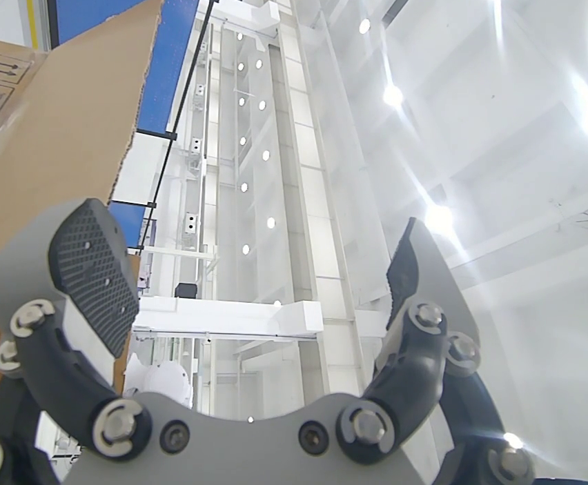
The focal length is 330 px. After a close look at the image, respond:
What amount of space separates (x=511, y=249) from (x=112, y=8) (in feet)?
14.95

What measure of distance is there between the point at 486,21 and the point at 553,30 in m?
0.80

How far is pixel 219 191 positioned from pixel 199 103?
2.15 metres

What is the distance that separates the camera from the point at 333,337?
6049 millimetres

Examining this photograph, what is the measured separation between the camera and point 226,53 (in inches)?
302.48

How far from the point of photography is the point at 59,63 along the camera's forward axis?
0.22 meters

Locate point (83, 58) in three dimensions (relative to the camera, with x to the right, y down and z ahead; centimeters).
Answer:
(-16.3, -14.3, 22.0)

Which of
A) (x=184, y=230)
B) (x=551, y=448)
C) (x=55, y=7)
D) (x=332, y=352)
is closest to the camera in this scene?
(x=55, y=7)

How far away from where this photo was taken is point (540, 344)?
3632 millimetres

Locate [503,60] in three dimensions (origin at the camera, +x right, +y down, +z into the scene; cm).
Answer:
(240.6, -208.0, 379.4)

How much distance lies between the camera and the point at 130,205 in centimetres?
372.3

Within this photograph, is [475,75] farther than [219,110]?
No

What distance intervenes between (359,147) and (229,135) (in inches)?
133.82

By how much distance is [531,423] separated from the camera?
3.65m

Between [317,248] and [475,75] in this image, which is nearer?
[475,75]

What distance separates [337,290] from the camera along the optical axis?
6.15 metres

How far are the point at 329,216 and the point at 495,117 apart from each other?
2.98 meters

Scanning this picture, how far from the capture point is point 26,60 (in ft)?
0.74

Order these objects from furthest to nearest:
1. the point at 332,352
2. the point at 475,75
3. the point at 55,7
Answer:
1. the point at 332,352
2. the point at 475,75
3. the point at 55,7

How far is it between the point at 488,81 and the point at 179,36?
3.63 meters

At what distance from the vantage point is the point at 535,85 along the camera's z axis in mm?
3573

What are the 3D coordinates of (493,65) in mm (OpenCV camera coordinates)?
(2349, -2075, 3895)

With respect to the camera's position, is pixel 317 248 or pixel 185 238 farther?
pixel 185 238
